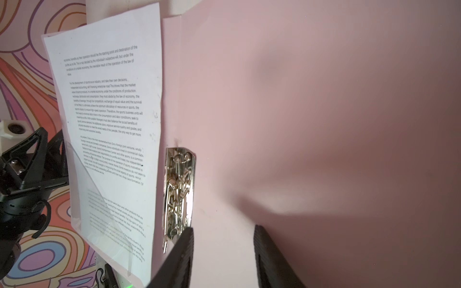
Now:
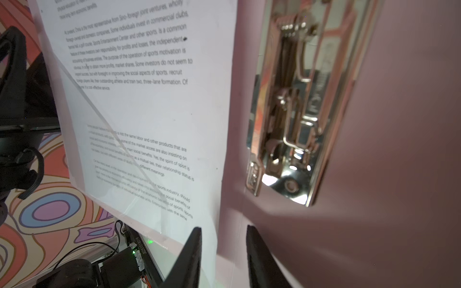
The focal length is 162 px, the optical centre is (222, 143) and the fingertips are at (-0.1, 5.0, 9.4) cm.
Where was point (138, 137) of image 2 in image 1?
[118, 204]
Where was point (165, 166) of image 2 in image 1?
[131, 225]
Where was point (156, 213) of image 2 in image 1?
[126, 255]
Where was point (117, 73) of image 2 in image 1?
[109, 167]
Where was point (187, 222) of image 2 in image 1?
[142, 263]
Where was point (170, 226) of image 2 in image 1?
[133, 265]
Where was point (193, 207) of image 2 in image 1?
[144, 254]
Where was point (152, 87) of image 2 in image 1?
[126, 180]
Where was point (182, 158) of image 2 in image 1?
[140, 222]
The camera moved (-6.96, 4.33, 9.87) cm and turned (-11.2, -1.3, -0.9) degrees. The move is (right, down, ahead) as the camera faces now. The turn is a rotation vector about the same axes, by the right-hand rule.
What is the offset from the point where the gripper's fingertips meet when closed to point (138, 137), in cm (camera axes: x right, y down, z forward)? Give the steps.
Same point in image 1: (118, 204)
Lens distortion: small, but non-square pixels can throw off triangulation
Depth ≈ 13.1 cm
Right of the camera = (x − centre x) × depth ÷ focal length = (138 − 222) × 13.1 ÷ 162 = -6.8 cm
Down from the camera = (y − centre y) × depth ÷ focal length = (137 − 143) × 13.1 ÷ 162 = -0.5 cm
Offset = (right, down, depth) − fingertips = (-6.8, -0.5, 13.1) − (-0.1, 5.0, 9.4) = (-6.7, -5.5, 3.7) cm
Between the fingers? no
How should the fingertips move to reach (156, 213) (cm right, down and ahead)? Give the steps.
Same point in image 1: (126, 255)
Lens distortion: small, but non-square pixels can throw off triangulation
Depth ≈ 15.0 cm
Right of the camera ≈ -6.1 cm
Down from the camera ≈ 6.1 cm
Offset = (right, down, depth) − fingertips = (-6.1, 6.1, 15.0) − (-0.1, 5.0, 9.4) = (-6.0, 1.1, 5.6) cm
Between the fingers? no
